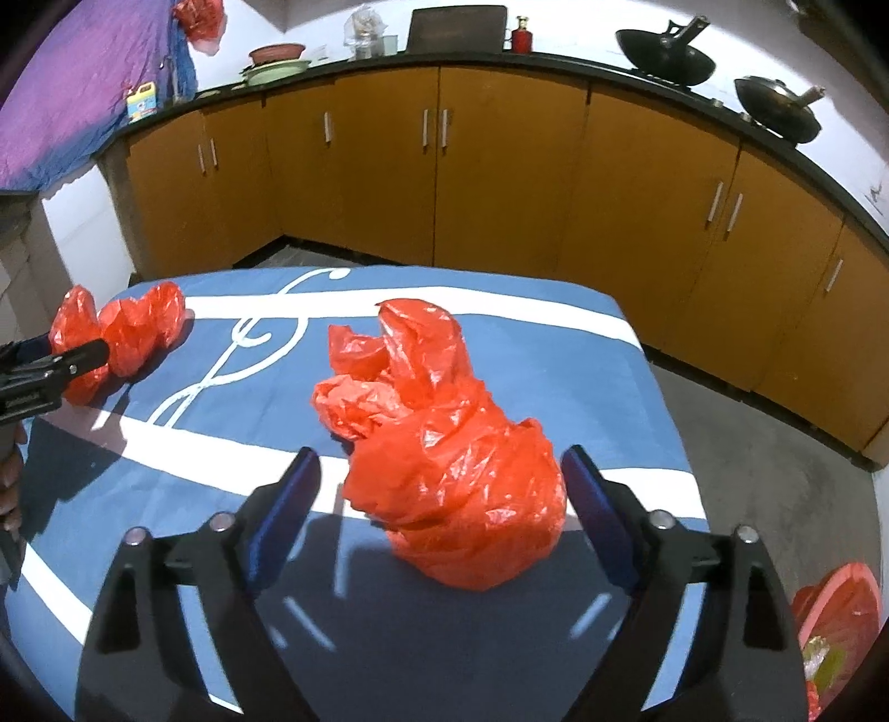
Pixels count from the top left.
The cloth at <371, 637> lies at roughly 9.6 centimetres from the camera.
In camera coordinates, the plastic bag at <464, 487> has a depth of 8.9 centimetres.
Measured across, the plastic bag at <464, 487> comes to 5.7 centimetres.
